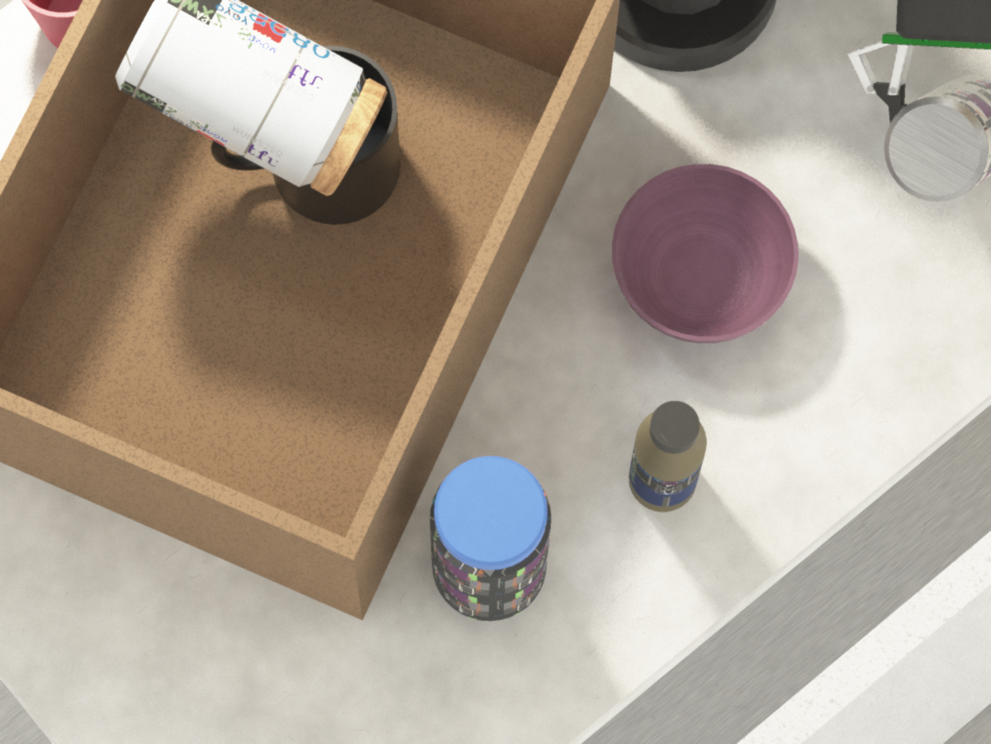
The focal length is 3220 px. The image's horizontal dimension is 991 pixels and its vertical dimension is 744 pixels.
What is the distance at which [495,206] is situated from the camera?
213.5 centimetres

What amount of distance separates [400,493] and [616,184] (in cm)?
29.1

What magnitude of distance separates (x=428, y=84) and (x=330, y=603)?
14.21 inches

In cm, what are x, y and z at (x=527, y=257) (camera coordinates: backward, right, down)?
(-211.1, 2.1, -7.5)

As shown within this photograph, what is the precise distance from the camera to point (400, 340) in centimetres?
210.8

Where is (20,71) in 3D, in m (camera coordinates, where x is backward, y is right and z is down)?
(-2.162, -0.319, -0.201)

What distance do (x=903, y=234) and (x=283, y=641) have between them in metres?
0.49

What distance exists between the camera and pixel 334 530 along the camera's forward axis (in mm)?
2071

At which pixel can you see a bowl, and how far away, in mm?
(704,253), 2125 mm

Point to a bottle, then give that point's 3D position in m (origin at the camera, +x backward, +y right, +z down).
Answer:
(667, 457), at (-1.976, 0.105, 0.052)

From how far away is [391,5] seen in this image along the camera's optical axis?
2169 millimetres

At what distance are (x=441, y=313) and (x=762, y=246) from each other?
21.5 centimetres

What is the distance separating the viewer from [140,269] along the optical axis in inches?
83.47

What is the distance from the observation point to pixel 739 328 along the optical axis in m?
2.09

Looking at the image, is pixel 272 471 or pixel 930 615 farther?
pixel 272 471

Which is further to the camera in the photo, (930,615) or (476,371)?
(476,371)

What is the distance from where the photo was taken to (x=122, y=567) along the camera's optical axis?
2.07 m

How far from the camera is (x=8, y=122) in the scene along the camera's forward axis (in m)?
2.15
